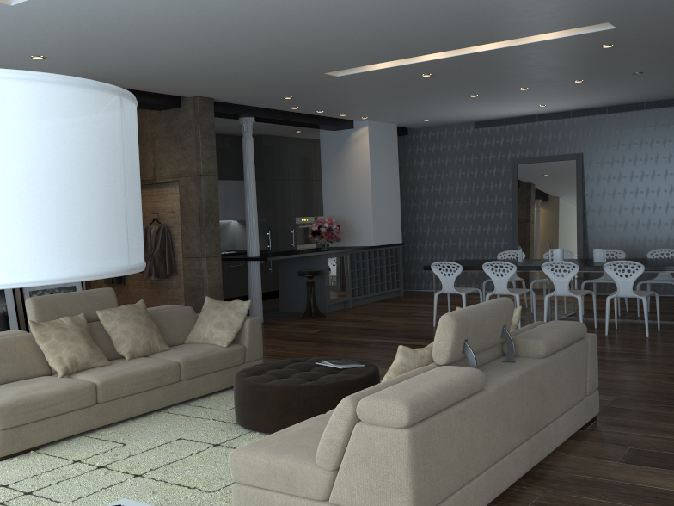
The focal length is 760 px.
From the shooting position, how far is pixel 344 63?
7.67 metres

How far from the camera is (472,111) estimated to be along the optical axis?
1191 cm

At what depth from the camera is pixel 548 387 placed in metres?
4.35

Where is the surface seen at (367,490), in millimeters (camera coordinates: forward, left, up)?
(3186, -127, -981)

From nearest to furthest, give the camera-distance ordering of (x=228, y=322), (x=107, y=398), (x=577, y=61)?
(x=107, y=398) → (x=228, y=322) → (x=577, y=61)

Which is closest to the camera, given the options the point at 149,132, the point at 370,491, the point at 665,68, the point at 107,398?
the point at 370,491

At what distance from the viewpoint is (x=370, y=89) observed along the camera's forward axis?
9.39 meters

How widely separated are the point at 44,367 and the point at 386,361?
3.26m

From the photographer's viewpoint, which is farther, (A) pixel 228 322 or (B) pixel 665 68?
(B) pixel 665 68

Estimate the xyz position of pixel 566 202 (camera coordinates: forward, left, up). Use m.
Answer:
(12.40, -3.75, 0.82)

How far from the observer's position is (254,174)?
10.7 metres

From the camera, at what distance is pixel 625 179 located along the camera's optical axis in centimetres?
1193

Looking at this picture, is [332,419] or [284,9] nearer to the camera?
[332,419]

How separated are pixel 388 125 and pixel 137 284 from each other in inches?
203

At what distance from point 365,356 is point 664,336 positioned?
3.26 metres

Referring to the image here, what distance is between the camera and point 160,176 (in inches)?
383

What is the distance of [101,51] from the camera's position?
262 inches

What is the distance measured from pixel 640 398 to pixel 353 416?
131 inches

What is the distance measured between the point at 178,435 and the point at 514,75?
5.82 metres

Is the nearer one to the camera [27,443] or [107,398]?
[27,443]

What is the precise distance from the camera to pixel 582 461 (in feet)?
14.3

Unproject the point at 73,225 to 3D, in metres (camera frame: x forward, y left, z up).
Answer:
(1.36, 0.47, 0.05)

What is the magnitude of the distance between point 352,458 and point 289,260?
28.5 ft
